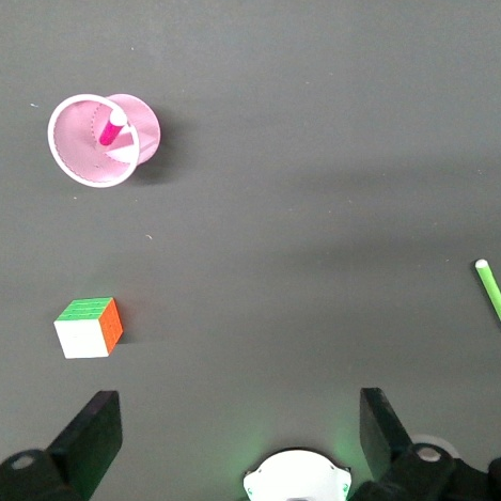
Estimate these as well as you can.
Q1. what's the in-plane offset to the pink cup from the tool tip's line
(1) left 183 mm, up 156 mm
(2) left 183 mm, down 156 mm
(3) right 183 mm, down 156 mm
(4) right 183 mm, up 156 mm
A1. 1

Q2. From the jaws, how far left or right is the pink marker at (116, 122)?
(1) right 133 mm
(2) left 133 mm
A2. 2

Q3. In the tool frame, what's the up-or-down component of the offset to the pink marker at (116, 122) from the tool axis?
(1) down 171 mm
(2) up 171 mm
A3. 2

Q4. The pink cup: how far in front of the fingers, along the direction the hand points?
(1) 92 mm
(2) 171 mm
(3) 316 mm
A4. 3

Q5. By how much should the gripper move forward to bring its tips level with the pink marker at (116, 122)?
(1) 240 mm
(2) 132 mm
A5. 1

